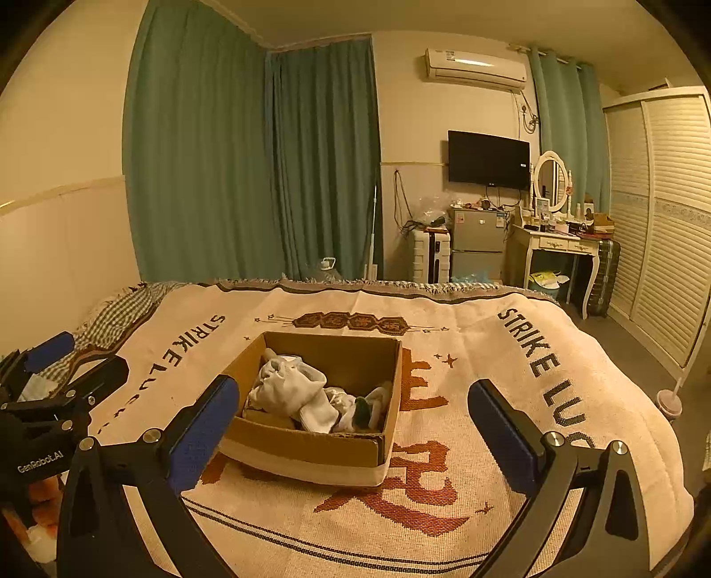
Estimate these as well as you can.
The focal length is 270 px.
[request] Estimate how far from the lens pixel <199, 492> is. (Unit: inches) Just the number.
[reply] 9.7
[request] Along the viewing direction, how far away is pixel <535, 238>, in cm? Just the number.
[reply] 164.2
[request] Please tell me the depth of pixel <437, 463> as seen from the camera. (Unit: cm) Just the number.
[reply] 28.9
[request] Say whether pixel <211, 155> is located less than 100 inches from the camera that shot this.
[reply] Yes.
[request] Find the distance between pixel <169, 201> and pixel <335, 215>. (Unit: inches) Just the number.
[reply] 57.7
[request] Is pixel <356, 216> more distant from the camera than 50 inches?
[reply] Yes.
